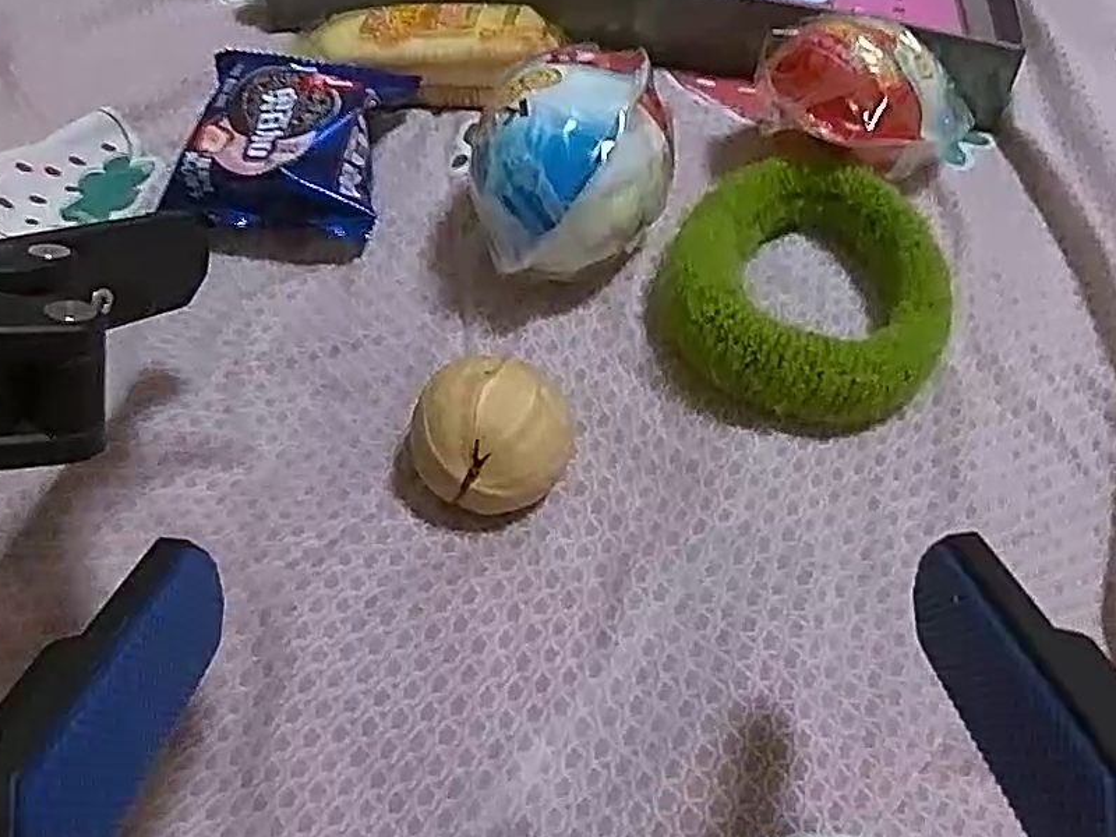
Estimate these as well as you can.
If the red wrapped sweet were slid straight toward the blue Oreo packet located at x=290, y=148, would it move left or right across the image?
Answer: left
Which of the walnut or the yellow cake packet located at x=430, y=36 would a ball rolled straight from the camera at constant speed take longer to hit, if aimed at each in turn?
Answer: the yellow cake packet
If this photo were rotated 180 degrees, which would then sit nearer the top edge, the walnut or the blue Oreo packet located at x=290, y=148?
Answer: the walnut
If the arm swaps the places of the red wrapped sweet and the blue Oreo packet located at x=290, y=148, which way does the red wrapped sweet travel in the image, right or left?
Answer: left
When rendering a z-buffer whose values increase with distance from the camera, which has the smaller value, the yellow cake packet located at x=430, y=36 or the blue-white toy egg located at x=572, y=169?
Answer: the blue-white toy egg
